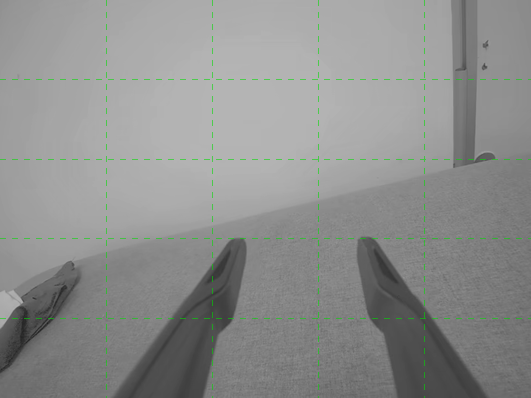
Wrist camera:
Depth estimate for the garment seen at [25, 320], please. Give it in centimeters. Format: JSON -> {"result_cm": 38.8}
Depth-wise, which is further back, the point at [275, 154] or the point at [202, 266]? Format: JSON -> {"result": "point at [275, 154]"}
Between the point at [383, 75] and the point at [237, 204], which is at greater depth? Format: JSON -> {"result": "point at [237, 204]"}
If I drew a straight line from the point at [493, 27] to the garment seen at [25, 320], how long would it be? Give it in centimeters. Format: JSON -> {"result_cm": 83.1}
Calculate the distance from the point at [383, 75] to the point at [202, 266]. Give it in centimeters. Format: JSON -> {"result_cm": 42.5}
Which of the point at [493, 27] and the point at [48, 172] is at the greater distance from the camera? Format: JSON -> {"result": "point at [48, 172]"}
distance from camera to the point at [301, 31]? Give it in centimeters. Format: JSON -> {"result_cm": 43.5}
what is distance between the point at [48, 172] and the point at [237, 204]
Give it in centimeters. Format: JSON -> {"result_cm": 43.4}
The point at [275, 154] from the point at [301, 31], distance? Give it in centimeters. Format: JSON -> {"result_cm": 21.8}
